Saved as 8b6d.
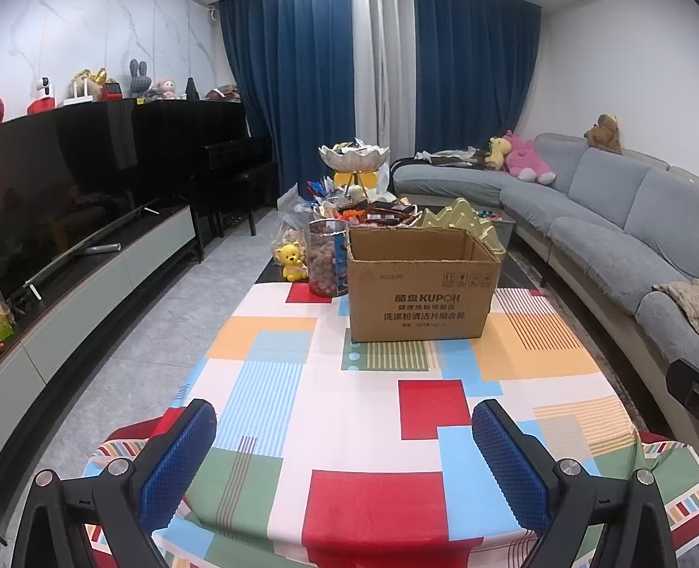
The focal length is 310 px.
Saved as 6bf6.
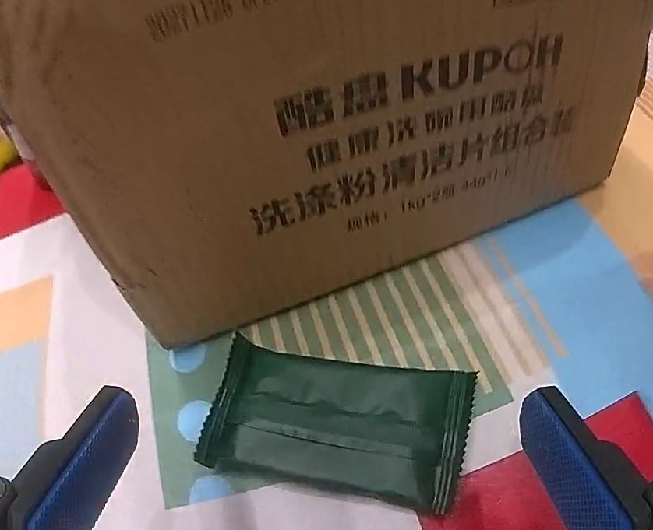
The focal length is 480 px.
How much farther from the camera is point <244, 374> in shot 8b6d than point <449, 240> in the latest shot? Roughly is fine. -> 0.25 m.
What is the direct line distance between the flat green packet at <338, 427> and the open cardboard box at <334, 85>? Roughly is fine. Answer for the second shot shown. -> ~0.11 m.
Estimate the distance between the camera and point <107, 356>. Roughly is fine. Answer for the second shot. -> ~0.20 m.
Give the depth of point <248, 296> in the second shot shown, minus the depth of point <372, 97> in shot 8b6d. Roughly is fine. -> -2.25 m.
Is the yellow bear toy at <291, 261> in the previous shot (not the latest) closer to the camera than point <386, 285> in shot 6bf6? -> No.
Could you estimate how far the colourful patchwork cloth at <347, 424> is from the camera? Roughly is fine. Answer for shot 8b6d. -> ~0.37 m.
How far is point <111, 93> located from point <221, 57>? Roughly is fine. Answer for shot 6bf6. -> ~0.03 m.
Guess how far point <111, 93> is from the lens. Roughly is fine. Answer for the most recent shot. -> ~0.10 m.
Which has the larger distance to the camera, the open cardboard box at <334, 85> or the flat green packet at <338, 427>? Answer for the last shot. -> The flat green packet.
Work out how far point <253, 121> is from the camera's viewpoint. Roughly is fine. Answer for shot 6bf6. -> ~0.13 m.
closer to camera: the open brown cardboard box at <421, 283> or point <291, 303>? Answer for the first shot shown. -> The open brown cardboard box at <421, 283>.
